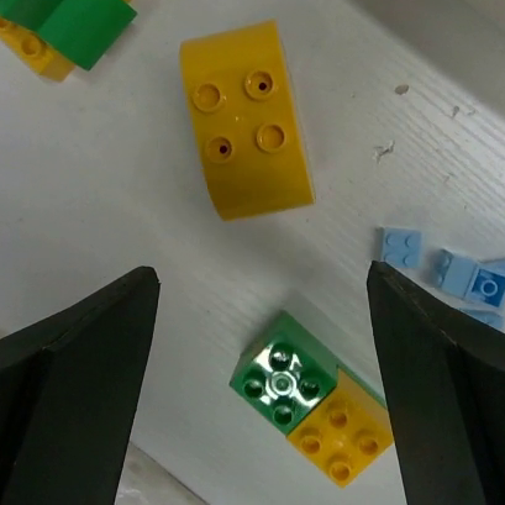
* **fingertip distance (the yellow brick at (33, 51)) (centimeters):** 13.9
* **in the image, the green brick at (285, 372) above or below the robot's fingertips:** below
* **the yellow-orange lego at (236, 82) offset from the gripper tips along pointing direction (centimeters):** 4.2
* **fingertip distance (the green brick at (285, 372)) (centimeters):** 6.2
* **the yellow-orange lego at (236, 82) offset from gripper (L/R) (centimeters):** left by 0.7
